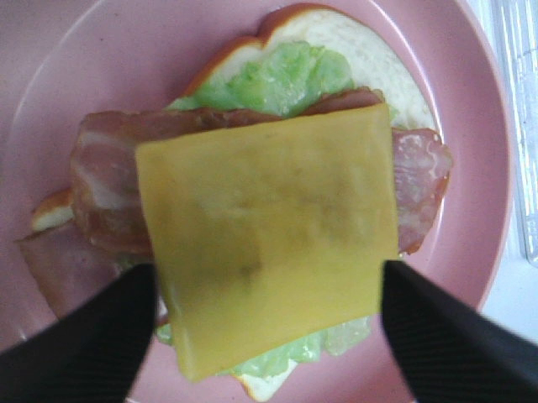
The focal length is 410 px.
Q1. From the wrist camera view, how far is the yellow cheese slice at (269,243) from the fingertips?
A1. 1.5 cm

